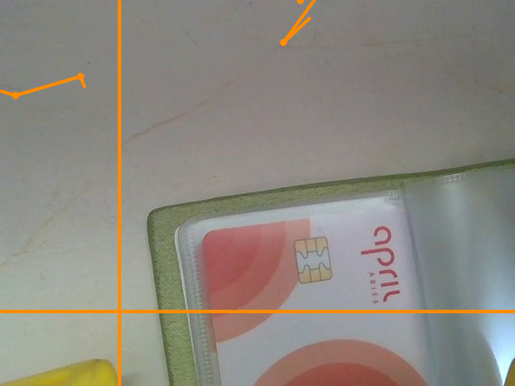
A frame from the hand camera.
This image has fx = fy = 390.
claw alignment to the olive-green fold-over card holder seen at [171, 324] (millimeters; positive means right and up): [-37, 6]
